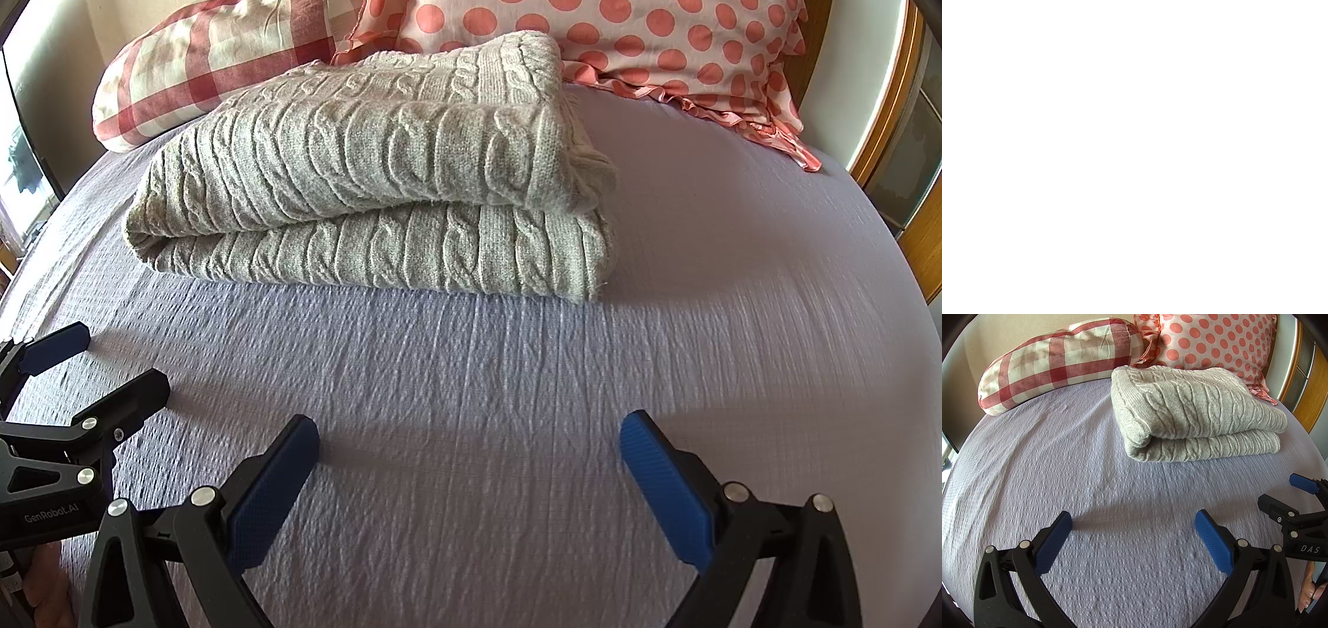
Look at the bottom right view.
Looking at point column 1034, row 462 and point column 1070, row 572, the one further back is point column 1034, row 462.
Looking at point column 1220, row 517 and the sheet at column 1062, row 471, the one further back is the sheet at column 1062, row 471.
Looking at point column 1072, row 452 and point column 1026, row 401, the one further back is point column 1026, row 401.
Looking at point column 1211, row 487 and point column 1091, row 380, the one further back is point column 1091, row 380.
Point column 1034, row 462 and point column 1091, row 380 sit about 228 millimeters from each other.
